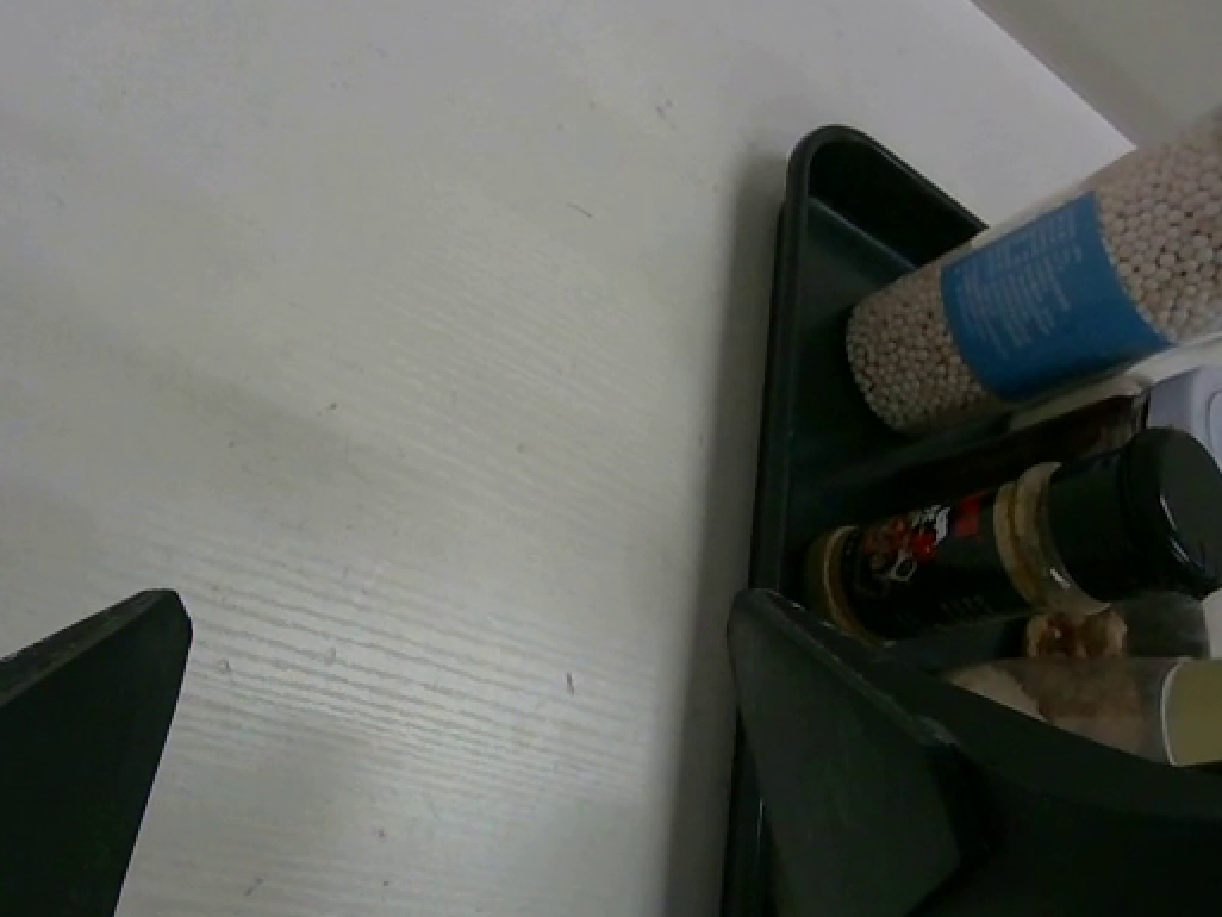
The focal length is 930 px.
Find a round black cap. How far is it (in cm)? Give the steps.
Position in the image: (1144, 513)
Edges: (1113, 452), (1172, 590)
Span in pixels = √((1172 - 1113)² + (590 - 452)²) = 150 px
True span ≈ 3.5 cm
Depth = focal length · true span / span in pixels = 930 · 3.5 / 150 = 21.7 cm
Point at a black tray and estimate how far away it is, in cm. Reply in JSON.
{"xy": [863, 220], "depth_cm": 36.6}
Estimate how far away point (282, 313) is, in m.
0.23
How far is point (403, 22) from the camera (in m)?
0.28
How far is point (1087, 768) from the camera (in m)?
0.07
